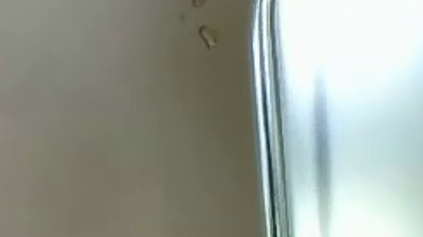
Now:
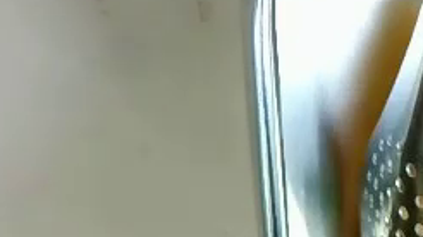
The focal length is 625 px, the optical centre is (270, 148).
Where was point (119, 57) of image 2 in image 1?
[234, 109]
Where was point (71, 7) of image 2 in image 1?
[141, 18]
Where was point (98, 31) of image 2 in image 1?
[195, 62]
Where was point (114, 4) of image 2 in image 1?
[223, 11]
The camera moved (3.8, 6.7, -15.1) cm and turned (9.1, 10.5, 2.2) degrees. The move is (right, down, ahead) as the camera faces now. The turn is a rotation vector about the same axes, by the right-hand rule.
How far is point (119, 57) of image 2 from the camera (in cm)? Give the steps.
In image 1: (234, 109)
Lens distortion: too large to triangulate
Estimated depth ≈ 32.6 cm
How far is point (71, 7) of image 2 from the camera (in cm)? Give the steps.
In image 1: (141, 18)
Lens distortion: too large to triangulate
Estimated depth ≈ 31.6 cm
